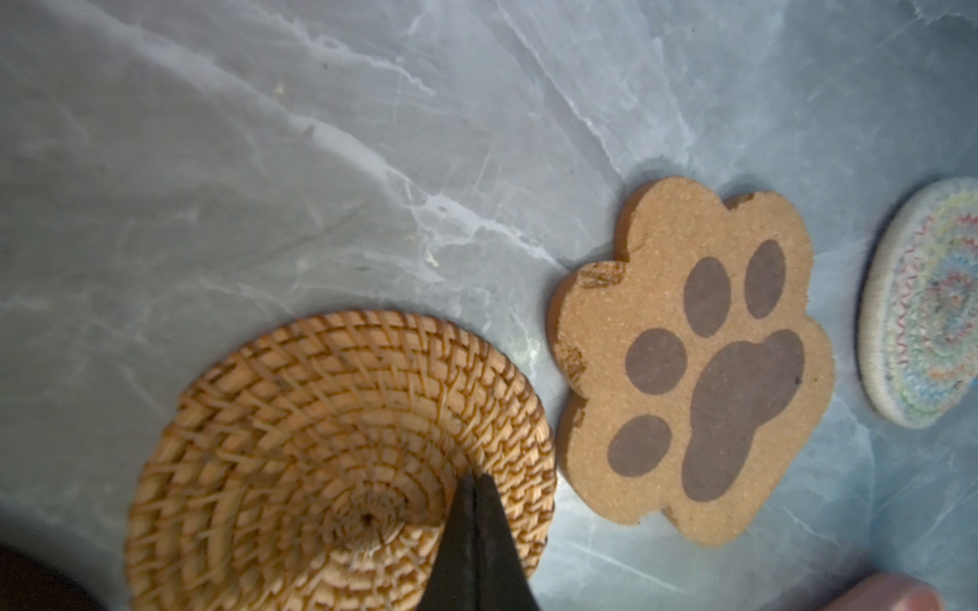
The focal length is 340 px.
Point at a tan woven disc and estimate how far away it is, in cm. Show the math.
Pixel: (317, 448)
Opposite edges: (150, 461), (553, 461)
Size in pixels = 553 − 150 = 403 px
Real size ≈ 10.1 cm
Depth = focal length × real size ÷ size in pixels = 340 × 10.1 ÷ 403 = 8.5 cm
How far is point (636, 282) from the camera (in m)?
0.104
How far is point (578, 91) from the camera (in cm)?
9.9
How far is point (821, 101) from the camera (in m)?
0.126
